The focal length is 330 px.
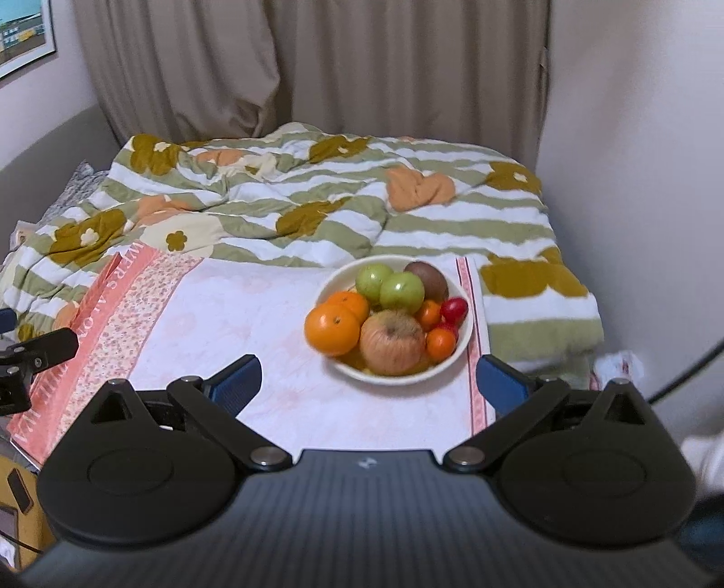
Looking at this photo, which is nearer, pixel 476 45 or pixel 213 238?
pixel 213 238

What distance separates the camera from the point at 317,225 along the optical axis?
0.849 meters

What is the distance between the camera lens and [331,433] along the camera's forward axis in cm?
33.5

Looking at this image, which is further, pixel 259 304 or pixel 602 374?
pixel 602 374

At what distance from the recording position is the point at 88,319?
17.38 inches

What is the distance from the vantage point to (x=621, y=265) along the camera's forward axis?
27.65 inches

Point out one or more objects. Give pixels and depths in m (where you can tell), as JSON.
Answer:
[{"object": "brownish apple", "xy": [391, 342], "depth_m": 0.339}, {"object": "bowl", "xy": [461, 341], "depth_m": 0.378}, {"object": "kiwi", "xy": [427, 278]}, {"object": "striped quilt", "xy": [317, 204], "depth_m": 0.957}]

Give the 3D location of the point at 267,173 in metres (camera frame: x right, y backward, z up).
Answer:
(-0.346, -1.123, 0.371)

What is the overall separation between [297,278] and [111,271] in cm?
38.1

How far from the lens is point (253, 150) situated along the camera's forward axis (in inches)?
48.18

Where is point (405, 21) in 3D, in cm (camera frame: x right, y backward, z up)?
(15.6, -102.9, 100.4)

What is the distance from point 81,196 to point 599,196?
1.926 m

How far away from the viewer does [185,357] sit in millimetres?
404

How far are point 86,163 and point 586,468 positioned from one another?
189.3 cm

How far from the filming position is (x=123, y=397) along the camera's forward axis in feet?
0.230

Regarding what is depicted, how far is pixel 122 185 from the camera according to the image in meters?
1.019

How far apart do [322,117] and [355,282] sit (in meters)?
1.196

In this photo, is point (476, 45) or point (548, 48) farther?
point (476, 45)
